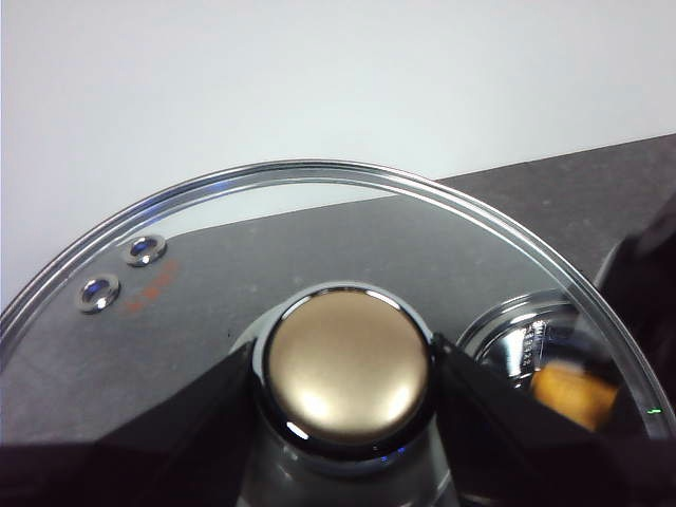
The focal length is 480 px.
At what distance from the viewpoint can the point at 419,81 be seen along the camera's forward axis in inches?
29.75

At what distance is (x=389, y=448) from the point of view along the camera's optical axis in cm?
9.4

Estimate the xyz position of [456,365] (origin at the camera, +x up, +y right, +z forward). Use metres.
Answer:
(-0.025, 0.025, 0.108)

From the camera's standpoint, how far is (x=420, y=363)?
0.338 ft

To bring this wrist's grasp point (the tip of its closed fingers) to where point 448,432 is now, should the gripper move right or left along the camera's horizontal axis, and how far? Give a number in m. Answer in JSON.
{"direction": "right", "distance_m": 0.023}

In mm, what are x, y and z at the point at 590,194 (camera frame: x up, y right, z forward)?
(96, 397, 781)

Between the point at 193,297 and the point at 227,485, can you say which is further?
the point at 193,297

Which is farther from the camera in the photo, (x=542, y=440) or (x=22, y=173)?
(x=22, y=173)

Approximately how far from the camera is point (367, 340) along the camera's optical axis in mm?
106

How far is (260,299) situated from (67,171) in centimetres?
36.6

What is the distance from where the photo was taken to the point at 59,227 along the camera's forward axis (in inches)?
31.62

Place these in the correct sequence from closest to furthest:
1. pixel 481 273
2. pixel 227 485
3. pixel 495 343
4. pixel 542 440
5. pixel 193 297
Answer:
pixel 542 440 < pixel 227 485 < pixel 495 343 < pixel 481 273 < pixel 193 297

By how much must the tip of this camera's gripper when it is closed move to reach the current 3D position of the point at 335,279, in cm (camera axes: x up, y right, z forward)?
(-1.0, -1.6, 57.4)

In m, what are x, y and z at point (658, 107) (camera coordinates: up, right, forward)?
(0.260, 0.552, 0.850)

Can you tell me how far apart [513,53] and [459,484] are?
0.775 m

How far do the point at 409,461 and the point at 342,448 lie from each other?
0.094 feet

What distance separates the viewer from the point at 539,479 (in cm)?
7.0

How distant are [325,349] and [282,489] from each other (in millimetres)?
33

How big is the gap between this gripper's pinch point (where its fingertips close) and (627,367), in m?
0.097

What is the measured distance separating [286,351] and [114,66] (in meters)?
0.698

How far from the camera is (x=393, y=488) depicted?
0.373ft

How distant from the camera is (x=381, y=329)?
107 millimetres

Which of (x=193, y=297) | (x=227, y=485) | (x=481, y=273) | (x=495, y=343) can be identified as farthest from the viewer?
(x=193, y=297)

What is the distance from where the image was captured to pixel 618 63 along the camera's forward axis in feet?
2.574

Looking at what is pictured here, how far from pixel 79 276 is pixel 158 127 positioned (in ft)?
2.020

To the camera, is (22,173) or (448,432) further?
(22,173)

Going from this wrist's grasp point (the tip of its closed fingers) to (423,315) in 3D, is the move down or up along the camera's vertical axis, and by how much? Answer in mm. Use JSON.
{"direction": "down", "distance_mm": 52}
